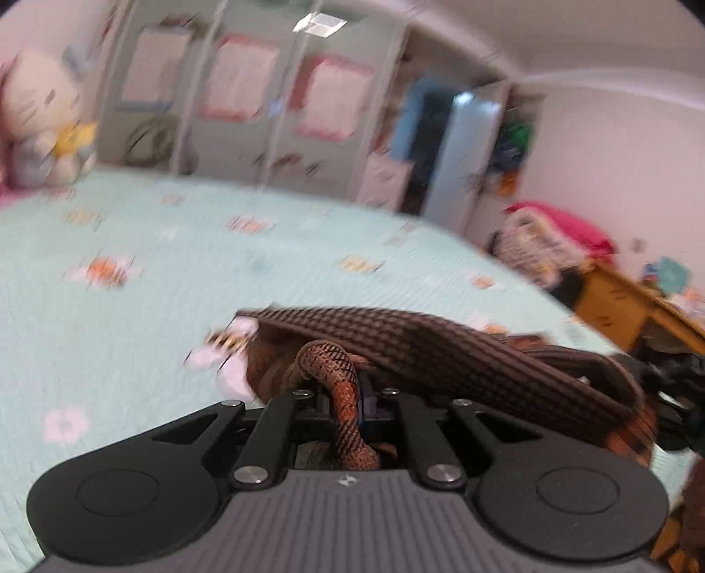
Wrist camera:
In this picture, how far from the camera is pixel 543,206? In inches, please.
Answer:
Estimated at 70.1 inches.
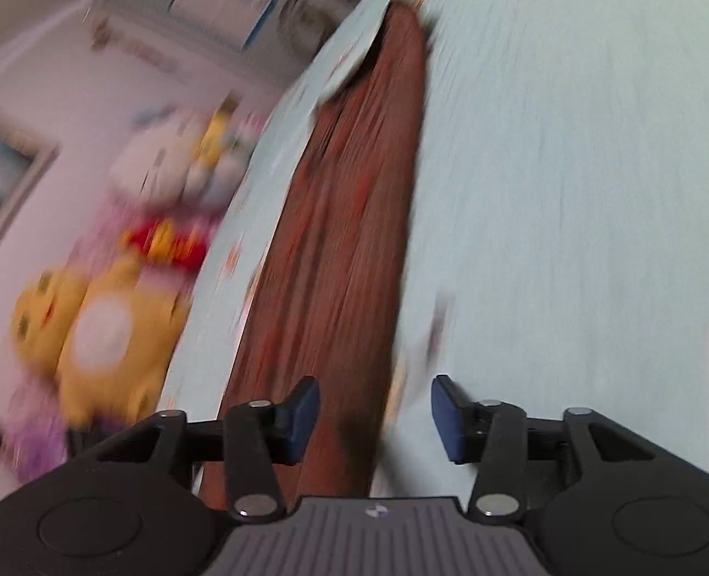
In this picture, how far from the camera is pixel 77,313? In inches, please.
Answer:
Estimated at 40.8 inches.
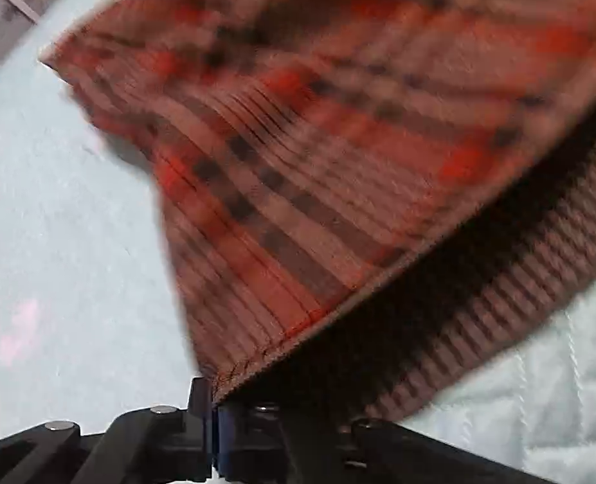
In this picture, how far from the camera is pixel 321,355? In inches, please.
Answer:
Estimated at 5.9 inches.
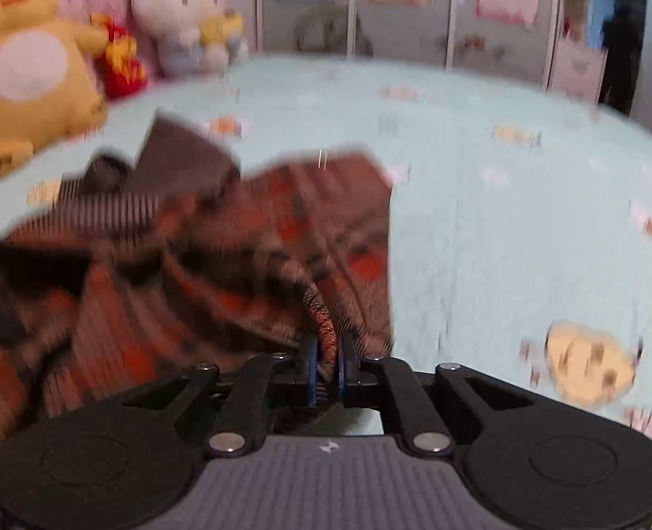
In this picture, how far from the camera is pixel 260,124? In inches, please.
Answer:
Estimated at 23.7 inches.
